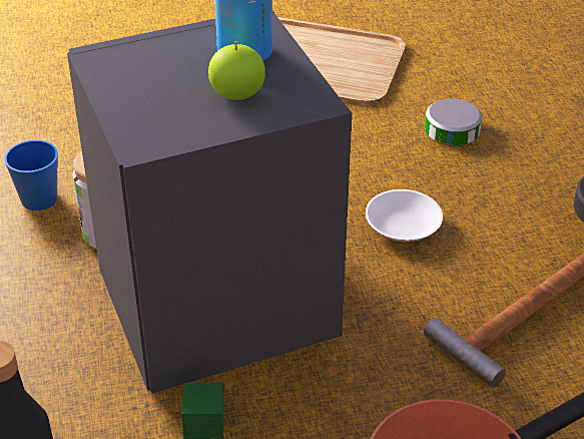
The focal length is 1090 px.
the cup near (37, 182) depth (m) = 1.52
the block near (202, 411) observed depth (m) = 1.23
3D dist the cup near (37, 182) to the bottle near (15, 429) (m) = 0.65
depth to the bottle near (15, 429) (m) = 0.92
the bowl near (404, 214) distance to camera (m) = 1.55
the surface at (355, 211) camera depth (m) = 1.56
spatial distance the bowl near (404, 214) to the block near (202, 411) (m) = 0.46
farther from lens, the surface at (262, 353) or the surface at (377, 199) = surface at (377, 199)
